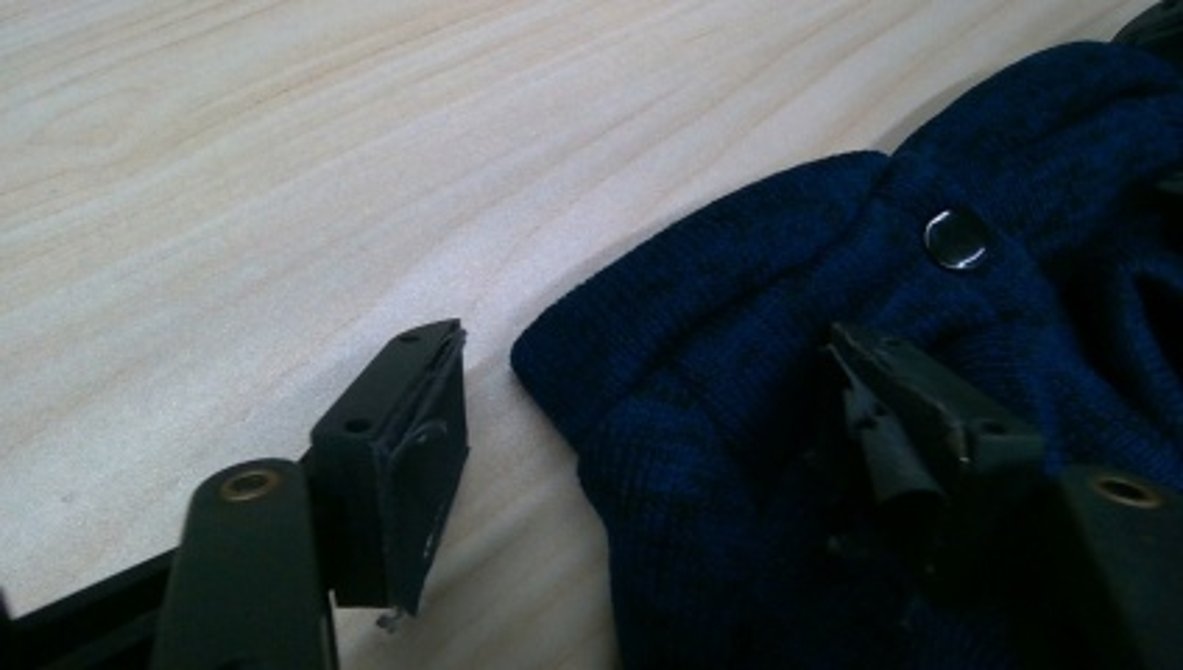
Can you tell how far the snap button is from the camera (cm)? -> About 10.3 centimetres.
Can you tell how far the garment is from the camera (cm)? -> About 9.6 centimetres.
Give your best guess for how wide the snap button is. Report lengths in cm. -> About 1.1 centimetres.
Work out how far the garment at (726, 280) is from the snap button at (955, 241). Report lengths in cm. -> About 4.2 centimetres.
